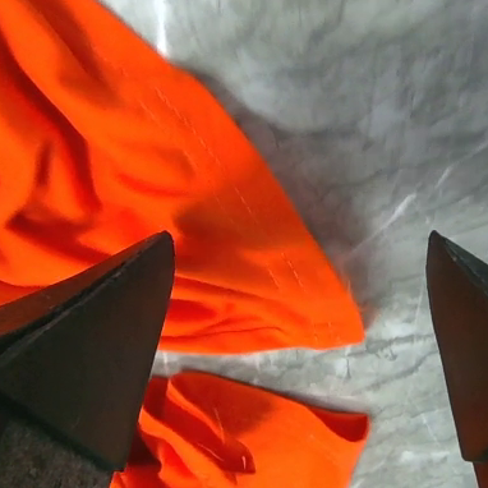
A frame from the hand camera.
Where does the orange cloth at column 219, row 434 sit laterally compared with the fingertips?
That's 35 mm to the left.
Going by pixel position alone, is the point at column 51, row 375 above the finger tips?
No.
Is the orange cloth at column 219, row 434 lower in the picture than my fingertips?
Yes.
